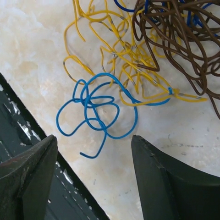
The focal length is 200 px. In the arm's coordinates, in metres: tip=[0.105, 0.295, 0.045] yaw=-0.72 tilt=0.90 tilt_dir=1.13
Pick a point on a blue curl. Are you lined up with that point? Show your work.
Blue curl: at (96, 108)
Spot straight below the gripper: (108, 133)
Offset right in the picture ≈ -0.011 m
Offset up in the picture ≈ 0.023 m
Picture right, in the arm's axes = (cos(yaw), sin(yaw)) = (cos(-0.72), sin(-0.72)) = (0.752, -0.659)
Picture up, in the arm's axes = (-sin(yaw), cos(yaw)) = (0.659, 0.752)
Move = offset right × picture right + offset up × picture up = -0.011 × (0.752, -0.659) + 0.023 × (0.659, 0.752) = (0.007, 0.025) m
New position = tip + move = (0.105, 0.295) + (0.007, 0.025) = (0.112, 0.320) m
Distance to move = √(0.007² + 0.025²) = 0.026 m
Lined up (within 0.02 m)? 0.026 ≥ 0.02, so no
